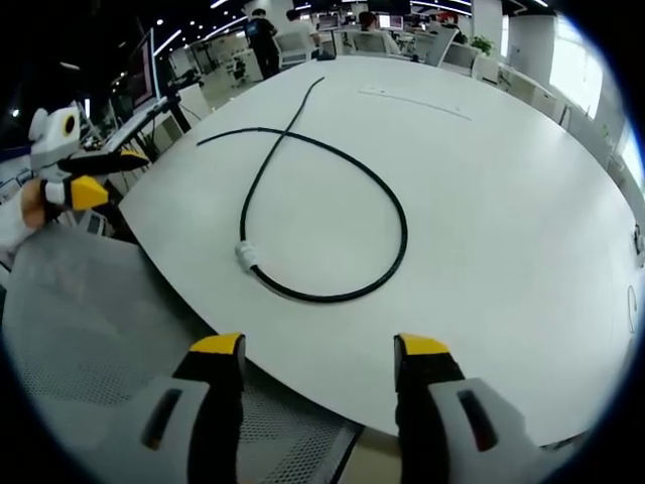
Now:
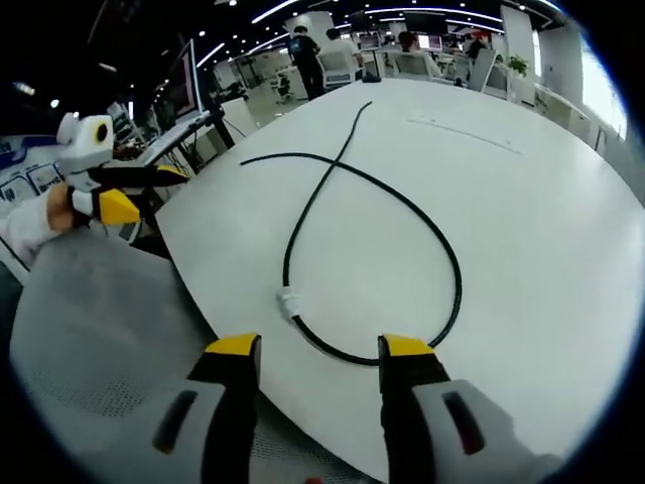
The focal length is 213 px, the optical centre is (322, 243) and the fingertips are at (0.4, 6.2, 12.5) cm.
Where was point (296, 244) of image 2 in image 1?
[251, 205]
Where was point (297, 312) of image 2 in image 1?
[255, 261]
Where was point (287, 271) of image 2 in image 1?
[244, 229]
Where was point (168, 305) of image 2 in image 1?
[142, 289]
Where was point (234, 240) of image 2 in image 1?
[192, 217]
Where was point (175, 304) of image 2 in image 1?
[149, 287]
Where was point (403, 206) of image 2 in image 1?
[353, 167]
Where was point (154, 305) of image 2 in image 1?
[128, 290]
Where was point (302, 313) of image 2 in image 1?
[259, 263]
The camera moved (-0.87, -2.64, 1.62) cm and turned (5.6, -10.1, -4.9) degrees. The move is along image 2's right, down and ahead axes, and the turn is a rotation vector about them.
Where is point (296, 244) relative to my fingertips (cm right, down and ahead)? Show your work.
Same point in image 1: (251, 205)
Lens distortion: too large to triangulate
Estimated depth ≈ 26.5 cm
Right of the camera = (x - centre x) × depth / focal length = (296 - 322) × 26.5 / 213 = -3.2 cm
Down from the camera = (y - centre y) × depth / focal length = (244 - 243) × 26.5 / 213 = 0.1 cm
Offset = (right, down, depth) - fingertips = (-3.2, 0.1, 26.5) - (0.4, 6.2, 12.5) = (-3.6, -6.1, 14.0) cm
Would the fingertips close on that exact spot? no
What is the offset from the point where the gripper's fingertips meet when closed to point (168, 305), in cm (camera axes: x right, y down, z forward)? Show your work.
Same point in image 1: (142, 289)
Lens distortion: too large to triangulate
Estimated depth ≈ 23.2 cm
Right of the camera ≈ -21.4 cm
Down from the camera ≈ 8.6 cm
Offset = (right, down, depth) - fingertips = (-21.4, 8.6, 23.2) - (0.4, 6.2, 12.5) = (-21.8, 2.4, 10.7) cm
Would the fingertips close on that exact spot? no
